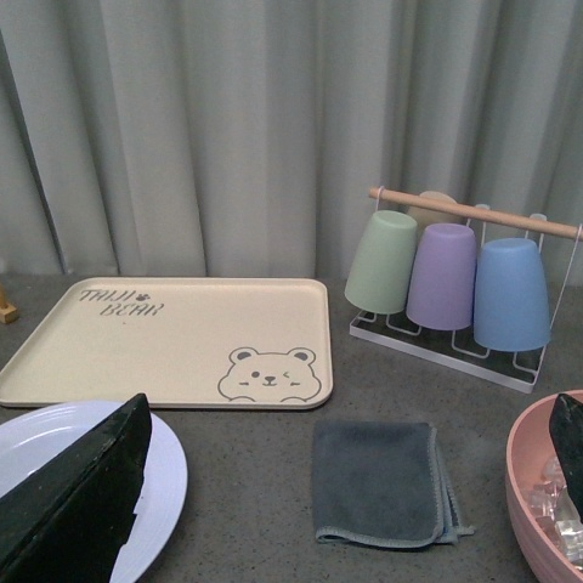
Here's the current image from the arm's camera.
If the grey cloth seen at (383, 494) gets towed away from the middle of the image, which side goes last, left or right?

Left.

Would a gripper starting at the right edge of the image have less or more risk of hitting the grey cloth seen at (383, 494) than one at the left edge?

More.

